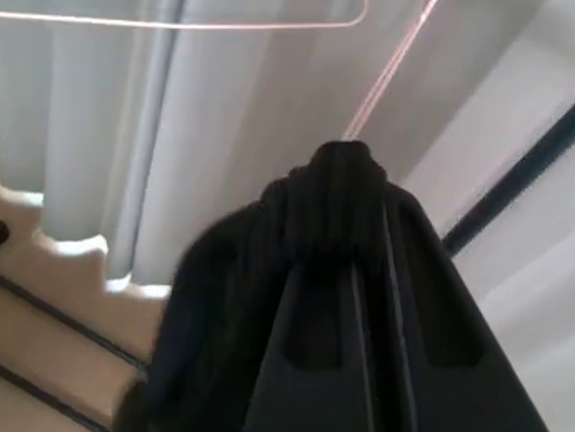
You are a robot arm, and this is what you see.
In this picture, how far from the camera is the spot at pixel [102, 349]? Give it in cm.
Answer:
129.1
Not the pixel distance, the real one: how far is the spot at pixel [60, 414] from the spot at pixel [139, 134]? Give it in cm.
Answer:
65.6
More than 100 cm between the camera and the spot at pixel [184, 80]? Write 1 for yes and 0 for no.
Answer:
0
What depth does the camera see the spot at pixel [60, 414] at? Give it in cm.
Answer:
118.7
